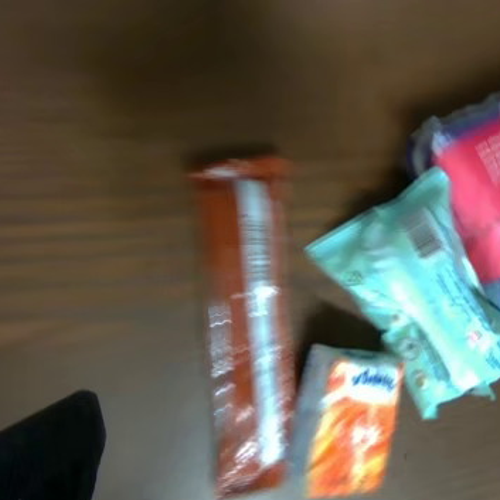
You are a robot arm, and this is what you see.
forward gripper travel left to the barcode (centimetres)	15
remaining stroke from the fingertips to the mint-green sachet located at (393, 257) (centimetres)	14
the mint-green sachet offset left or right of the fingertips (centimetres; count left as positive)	-4
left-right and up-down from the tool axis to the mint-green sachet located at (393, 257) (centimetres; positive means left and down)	(-4, 3)
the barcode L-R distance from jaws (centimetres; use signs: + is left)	-5
